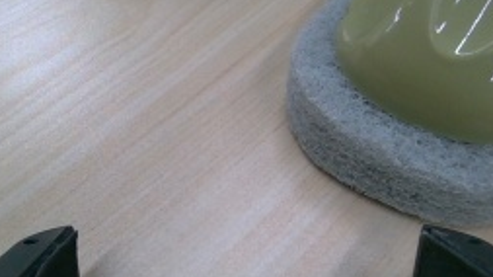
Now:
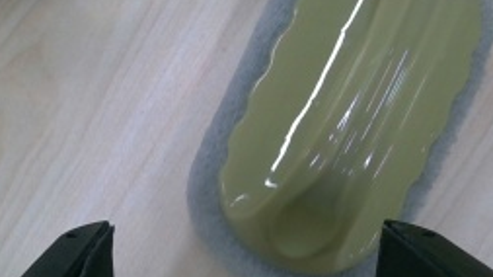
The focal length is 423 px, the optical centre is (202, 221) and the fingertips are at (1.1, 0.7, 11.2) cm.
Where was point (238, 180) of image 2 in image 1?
[369, 14]
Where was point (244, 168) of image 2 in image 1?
[376, 1]
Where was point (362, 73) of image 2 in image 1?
out of view
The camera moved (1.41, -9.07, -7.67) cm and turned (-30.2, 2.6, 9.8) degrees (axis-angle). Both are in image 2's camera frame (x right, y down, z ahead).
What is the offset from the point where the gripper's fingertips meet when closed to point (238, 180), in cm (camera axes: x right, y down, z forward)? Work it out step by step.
Match in image 1: (369, 14)
Lens distortion: small
Corrected for the turn = (369, 14) rotated by (30.2, -2.6, -9.8) degrees = (358, -452)
Shift in y = -452 - 180 = -632 px
Pixels from centre = -452 - 221 = -673 px
Depth = (focal length · move down - pixels from centre · move ahead) / shift = (423 · (-9.07) - (-673) · (-7.67)) / (-632) = (-3836.61 - 5161.91) / (-632) = -8998.52 / (-632) = 14.2 cm
Right of the camera = (x - centre x) · depth / focal length = (238 - 202) · 14.2 / 423 = 1.2 cm
Down from the camera = (y - centre y) · depth / focal length = (180 - 221) · 14.2 / 423 = -1.4 cm
Offset = (right, down, depth) - fingertips = (1.2, -1.4, 14.2) - (1.1, 0.7, 11.2) = (0.1, -2.1, 3.0) cm
If I closed now, would that point be between the fingertips? no
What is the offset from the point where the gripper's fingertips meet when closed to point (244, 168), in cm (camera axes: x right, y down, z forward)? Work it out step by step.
Match in image 1: (376, 1)
Lens distortion: small
Corrected for the turn = (376, 1) rotated by (30.2, -2.6, -9.8) degrees = (371, -490)
Shift in y = -490 - 168 = -658 px
Pixels from centre = -490 - 221 = -711 px
Depth = (focal length · move down - pixels from centre · move ahead) / shift = (423 · (-9.07) - (-711) · (-7.67)) / (-658) = (-3836.61 - 5453.37) / (-658) = -9289.98 / (-658) = 14.1 cm
Right of the camera = (x - centre x) · depth / focal length = (244 - 202) · 14.1 / 423 = 1.4 cm
Down from the camera = (y - centre y) · depth / focal length = (168 - 221) · 14.1 / 423 = -1.8 cm
Offset = (right, down, depth) - fingertips = (1.4, -1.8, 14.1) - (1.1, 0.7, 11.2) = (0.3, -2.5, 2.9) cm
If I closed now, would that point be between the fingertips? no
